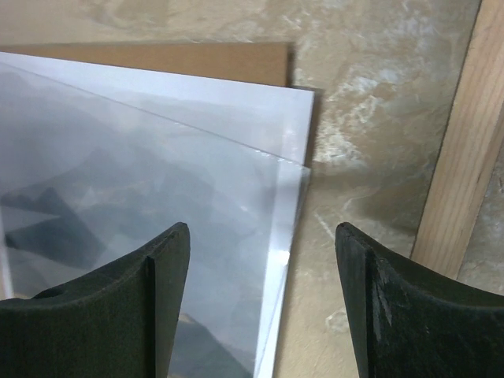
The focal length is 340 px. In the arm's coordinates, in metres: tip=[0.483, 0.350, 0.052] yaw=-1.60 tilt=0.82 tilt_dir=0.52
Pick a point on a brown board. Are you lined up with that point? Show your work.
Brown board: at (162, 57)
Spot straight below the gripper: (289, 214)
Offset right in the image: about -0.076 m
Offset up in the image: about 0.080 m
Image right, in the arm's axes = (cos(yaw), sin(yaw)) = (cos(-1.60), sin(-1.60)) = (-0.029, -1.000)
Image up, in the arm's axes = (-sin(yaw), cos(yaw)) = (1.000, -0.029)
Move = offset right * image right + offset up * image up = -0.076 * (-0.029, -1.000) + 0.080 * (1.000, -0.029) = (0.082, 0.074) m
Target = tip + move = (0.483, 0.350) + (0.082, 0.074) = (0.565, 0.424) m
Distance to move = sqrt(0.082^2 + 0.074^2) = 0.110 m
Lined up (within 0.02 m)? 0.110 >= 0.02, so no
